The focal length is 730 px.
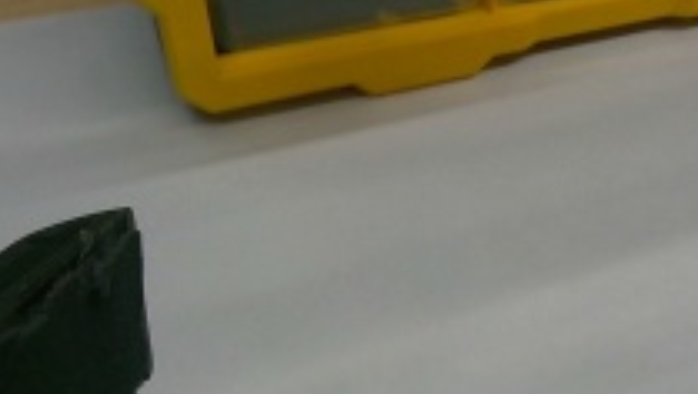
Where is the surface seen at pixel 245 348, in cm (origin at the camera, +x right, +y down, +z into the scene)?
(-3.0, 4.5, 21.7)

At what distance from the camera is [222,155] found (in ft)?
0.94

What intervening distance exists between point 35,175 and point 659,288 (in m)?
0.22

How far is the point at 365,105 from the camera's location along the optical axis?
0.31m

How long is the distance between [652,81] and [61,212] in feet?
0.82

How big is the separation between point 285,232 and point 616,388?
0.12 meters

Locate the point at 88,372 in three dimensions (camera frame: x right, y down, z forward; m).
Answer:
(-0.028, 0.019, 0.082)

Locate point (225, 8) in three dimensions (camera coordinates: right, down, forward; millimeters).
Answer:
(-44, -69, 274)

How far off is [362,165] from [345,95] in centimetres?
4.8

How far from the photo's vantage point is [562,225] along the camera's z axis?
24.9 centimetres

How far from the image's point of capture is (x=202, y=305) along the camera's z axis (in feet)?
0.76

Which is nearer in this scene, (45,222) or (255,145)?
(45,222)

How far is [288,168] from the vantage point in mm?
278

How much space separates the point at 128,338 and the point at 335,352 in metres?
0.13

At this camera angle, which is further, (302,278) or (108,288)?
(302,278)

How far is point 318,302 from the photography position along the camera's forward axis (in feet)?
0.75

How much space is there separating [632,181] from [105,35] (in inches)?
9.75

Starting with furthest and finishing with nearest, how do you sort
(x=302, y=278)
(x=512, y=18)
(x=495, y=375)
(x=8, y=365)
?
(x=512, y=18), (x=302, y=278), (x=495, y=375), (x=8, y=365)

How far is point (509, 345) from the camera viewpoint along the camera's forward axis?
212 mm

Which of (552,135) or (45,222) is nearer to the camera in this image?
(45,222)

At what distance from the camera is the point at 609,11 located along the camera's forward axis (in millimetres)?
328

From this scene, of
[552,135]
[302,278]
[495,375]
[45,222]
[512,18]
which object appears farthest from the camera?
[512,18]

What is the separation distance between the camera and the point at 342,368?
210 mm
